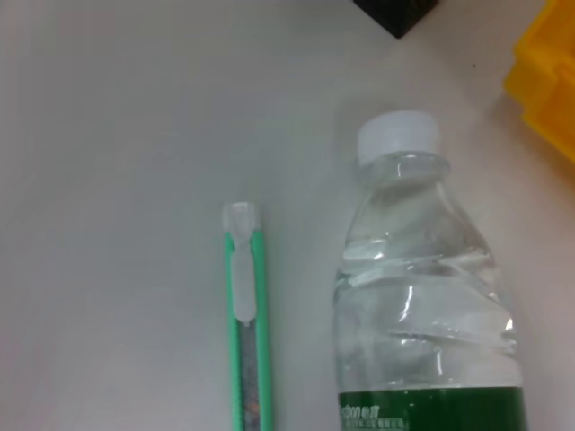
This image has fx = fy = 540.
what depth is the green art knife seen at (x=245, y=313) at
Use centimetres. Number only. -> 20.9
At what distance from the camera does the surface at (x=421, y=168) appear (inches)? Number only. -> 7.8
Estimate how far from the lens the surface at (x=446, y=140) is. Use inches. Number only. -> 9.0
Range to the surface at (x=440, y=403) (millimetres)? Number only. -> 154
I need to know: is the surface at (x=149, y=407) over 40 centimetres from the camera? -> no
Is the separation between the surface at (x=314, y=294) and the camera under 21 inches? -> yes
